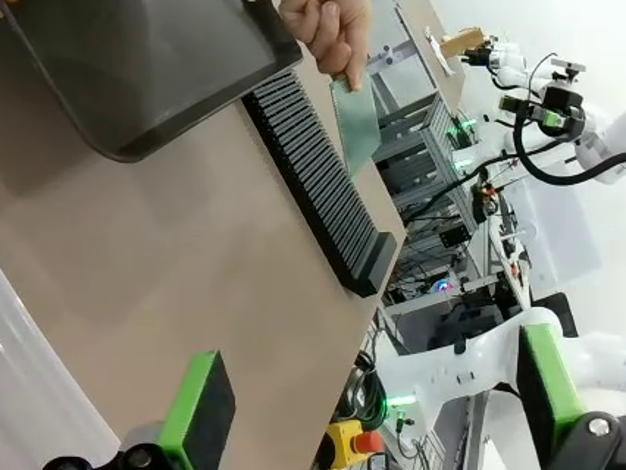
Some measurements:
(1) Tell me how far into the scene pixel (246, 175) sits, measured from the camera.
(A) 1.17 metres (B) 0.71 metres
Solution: B
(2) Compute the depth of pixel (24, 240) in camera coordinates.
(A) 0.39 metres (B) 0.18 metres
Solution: A
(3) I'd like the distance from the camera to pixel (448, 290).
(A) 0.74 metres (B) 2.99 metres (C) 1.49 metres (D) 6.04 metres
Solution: B
